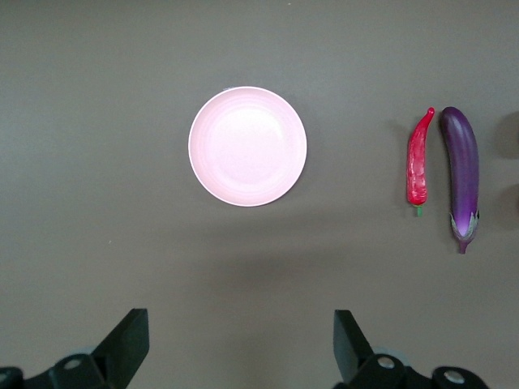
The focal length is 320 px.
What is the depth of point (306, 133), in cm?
53.6
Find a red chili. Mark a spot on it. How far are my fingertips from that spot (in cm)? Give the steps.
Where the fingertips would meet: pixel (242, 316), depth ≈ 16.4 cm
Red chili: pixel (417, 188), depth ≈ 52.1 cm
Forward = object depth - fingertip depth = 52.1 - 16.4 = 35.7 cm
Right of the fingertips ≈ 26.9 cm
Down from the fingertips ≈ -7.8 cm
Straight-line distance = √(forward² + right² + down²) = √(35.7² + 26.9² + (-7.8)²) = 45.4 cm
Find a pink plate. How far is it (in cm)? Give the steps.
Location: (247, 138)
Opposite edges: (247, 87), (247, 206)
Span in the image = 206 - 87 = 119 px
True span ≈ 19.8 cm
Depth = focal length · true span / span in the image = 320 · 19.8 / 119 = 53.2 cm
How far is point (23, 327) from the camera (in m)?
0.62
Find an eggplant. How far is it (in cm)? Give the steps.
Location: (456, 130)
Opposite edges: (455, 108), (470, 241)
Span in the image = √((470 - 455)² + (241 - 108)²) = 134 px
True span ≈ 22.6 cm
Depth = focal length · true span / span in the image = 320 · 22.6 / 134 = 54.0 cm
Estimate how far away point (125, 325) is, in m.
0.13
